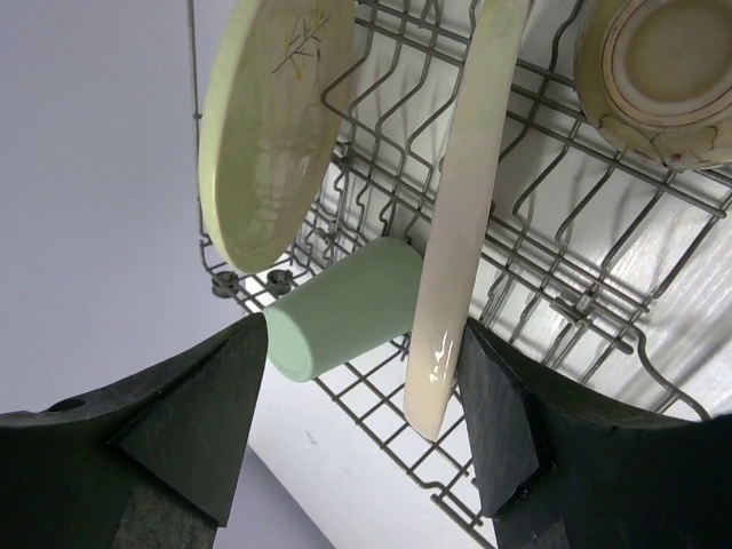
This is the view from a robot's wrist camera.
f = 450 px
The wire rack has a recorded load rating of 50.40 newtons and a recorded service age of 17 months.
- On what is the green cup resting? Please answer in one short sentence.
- The green cup is resting on a wire rack.
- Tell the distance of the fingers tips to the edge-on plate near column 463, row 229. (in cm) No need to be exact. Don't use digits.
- Five centimetres
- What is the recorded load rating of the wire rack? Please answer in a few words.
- 50.40 newtons
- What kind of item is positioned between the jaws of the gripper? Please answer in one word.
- Plate
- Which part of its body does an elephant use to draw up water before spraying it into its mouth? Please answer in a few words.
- Its trunk
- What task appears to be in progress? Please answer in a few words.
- Handling dishes in a drying rack
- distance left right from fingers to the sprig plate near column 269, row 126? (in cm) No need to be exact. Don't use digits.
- Six centimetres to the left
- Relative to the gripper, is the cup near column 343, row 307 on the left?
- Yes
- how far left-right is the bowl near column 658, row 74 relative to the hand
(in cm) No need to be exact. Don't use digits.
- Eleven centimetres to the right
